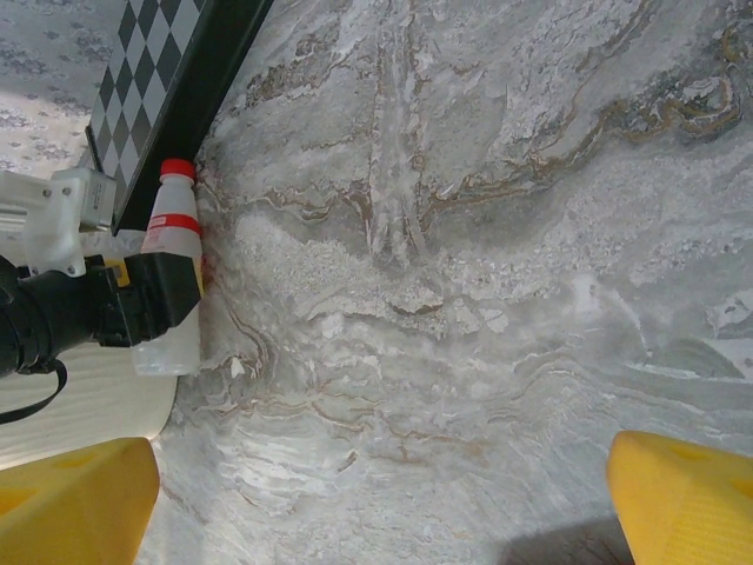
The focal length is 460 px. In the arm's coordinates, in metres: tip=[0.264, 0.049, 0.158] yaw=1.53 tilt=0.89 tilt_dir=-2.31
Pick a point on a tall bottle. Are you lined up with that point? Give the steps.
Tall bottle: pixel (173, 232)
Where the gripper would land if it went straight down: (610, 380)
Gap right in the picture: about -0.361 m
Gap up in the picture: about 0.111 m
Picture right, in the arm's axes = (cos(yaw), sin(yaw)) = (cos(1.53), sin(1.53)) = (0.041, 0.999)
Picture up, in the arm's axes = (-sin(yaw), cos(yaw)) = (-0.999, 0.041)
Move = gap right * picture right + gap up * picture up = -0.361 * (0.041, 0.999) + 0.111 * (-0.999, 0.041) = (-0.126, -0.356) m
Goal = tip + move = (0.264, 0.049) + (-0.126, -0.356) = (0.138, -0.307) m
Length of the move = sqrt((-0.126)^2 + (-0.356)^2) = 0.378 m
Lined up (within 0.02 m)? 0.378 >= 0.02, so no
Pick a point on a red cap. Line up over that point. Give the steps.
Red cap: pixel (171, 165)
Where the gripper would land if it went straight down: (610, 380)
Gap right in the picture: about -0.381 m
Gap up in the picture: about 0.181 m
Picture right, in the arm's axes = (cos(yaw), sin(yaw)) = (cos(1.53), sin(1.53)) = (0.041, 0.999)
Picture up, in the arm's axes = (-sin(yaw), cos(yaw)) = (-0.999, 0.041)
Move = gap right * picture right + gap up * picture up = -0.381 * (0.041, 0.999) + 0.181 * (-0.999, 0.041) = (-0.196, -0.373) m
Goal = tip + move = (0.264, 0.049) + (-0.196, -0.373) = (0.068, -0.324) m
Length of the move = sqrt((-0.196)^2 + (-0.373)^2) = 0.421 m
Already lined up (within 0.02 m)? 0.421 >= 0.02, so no
